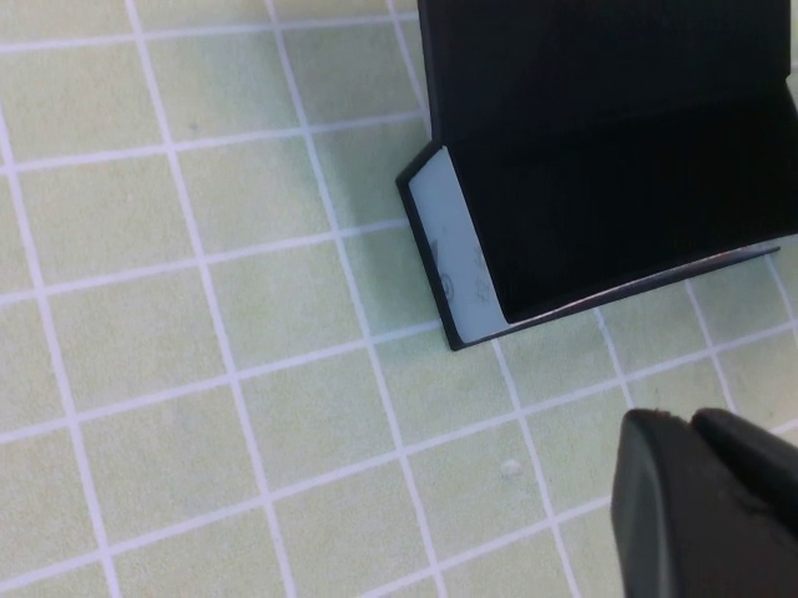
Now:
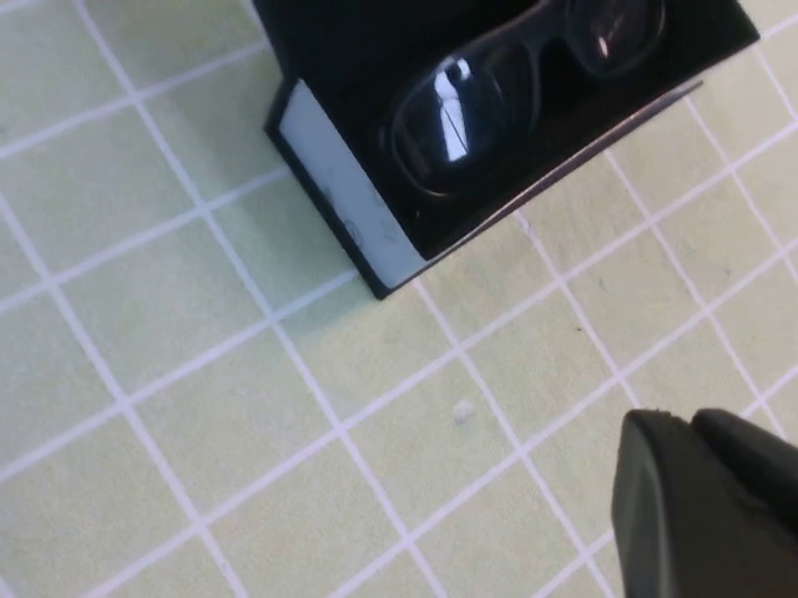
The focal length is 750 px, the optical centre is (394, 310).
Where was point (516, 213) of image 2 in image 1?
[596, 310]
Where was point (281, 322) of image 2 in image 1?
[375, 346]
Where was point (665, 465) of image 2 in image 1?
on the gripper
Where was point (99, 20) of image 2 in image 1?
[295, 62]
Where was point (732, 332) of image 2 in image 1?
hidden
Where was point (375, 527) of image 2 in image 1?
[411, 548]
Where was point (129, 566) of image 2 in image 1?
[199, 515]
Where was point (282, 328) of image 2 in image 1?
[375, 351]
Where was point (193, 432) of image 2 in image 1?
[281, 418]
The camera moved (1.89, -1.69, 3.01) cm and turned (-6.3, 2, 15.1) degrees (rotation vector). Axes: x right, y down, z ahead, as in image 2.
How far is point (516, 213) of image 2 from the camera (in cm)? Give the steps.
Match in image 1: (596, 310)
Lens distortion: small
Without the rotation = (596, 310) rotated by (6.3, -2, -15.1) degrees = (552, 179)
Disparity in x = 552 - 516 = 36 px
Pixels from centre = 552 - 394 = 158 px
Depth = (focal length * move right - pixels from centre * move ahead) / disparity = (750 * 1.89 - 158 * 3.01) / 36 = (1417.5 - 475.58) / 36 = 941.92 / 36 = 26.2 cm
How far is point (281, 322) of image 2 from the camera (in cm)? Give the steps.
Match in image 1: (375, 346)
Lens distortion: small
Without the rotation = (375, 346) rotated by (6.3, -2, -15.1) degrees = (348, 272)
Disparity in x = 348 - 281 = 67 px
Pixels from centre = 348 - 394 = -46 px
Depth = (focal length * move right - pixels from centre * move ahead) / disparity = (750 * 1.89 - (-46) * 3.01) / 67 = (1417.5 - (-138.46)) / 67 = 1555.96 / 67 = 23.2 cm
